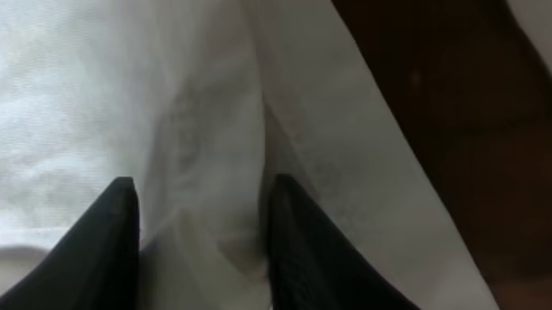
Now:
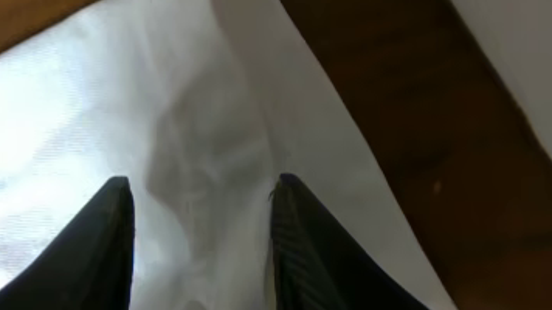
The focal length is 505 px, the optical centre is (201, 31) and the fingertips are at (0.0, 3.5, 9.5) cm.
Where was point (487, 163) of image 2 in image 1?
[467, 51]
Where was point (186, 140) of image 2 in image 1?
[168, 48]
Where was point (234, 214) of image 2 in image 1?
[221, 126]
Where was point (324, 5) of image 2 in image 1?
out of view
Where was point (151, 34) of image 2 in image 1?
out of view
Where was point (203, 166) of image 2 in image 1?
[186, 77]
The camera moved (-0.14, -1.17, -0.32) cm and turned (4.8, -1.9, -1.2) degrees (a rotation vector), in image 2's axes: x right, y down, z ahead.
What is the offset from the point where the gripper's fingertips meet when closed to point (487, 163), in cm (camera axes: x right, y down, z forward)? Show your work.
In image 1: (467, 51)
Lens distortion: small
Without the rotation = (467, 51) rotated by (-4.8, 1.9, 1.2) degrees = (490, 100)
Shift in y = 100 - 163 = -63 px
Pixels from centre = 100 - 31 = 69 px
Depth = (focal length · move down - pixels from centre · move ahead) / shift = (505 · (-1.17) - 69 · (-0.32)) / (-63) = (-590.85 - (-22.08)) / (-63) = -568.77 / (-63) = 9.0 cm
Right of the camera = (x - centre x) · depth / focal length = (487 - 201) · 9.0 / 505 = 5.1 cm
Down from the camera = (y - centre y) · depth / focal length = (163 - 31) · 9.0 / 505 = 2.4 cm
Offset = (right, down, depth) - fingertips = (5.1, 2.4, 9.0) - (0.0, 3.5, 9.5) = (5.1, -1.1, -0.5) cm
Would closing now pinch that exact spot? no
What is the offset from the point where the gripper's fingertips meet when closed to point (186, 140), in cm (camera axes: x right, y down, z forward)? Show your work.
In image 1: (168, 48)
Lens distortion: small
Without the rotation = (168, 48) rotated by (-4.8, 1.9, 1.2) degrees = (184, 90)
Shift in y = 90 - 140 = -50 px
Pixels from centre = 90 - 31 = 59 px
Depth = (focal length · move down - pixels from centre · move ahead) / shift = (505 · (-1.17) - 59 · (-0.32)) / (-50) = (-590.85 - (-18.88)) / (-50) = -571.97 / (-50) = 11.4 cm
Right of the camera = (x - centre x) · depth / focal length = (186 - 201) · 11.4 / 505 = -0.3 cm
Down from the camera = (y - centre y) · depth / focal length = (140 - 31) · 11.4 / 505 = 2.5 cm
Offset = (right, down, depth) - fingertips = (-0.3, 2.5, 11.4) - (0.0, 3.5, 9.5) = (-0.3, -1.0, 1.9) cm
Would closing now pinch that exact spot? no
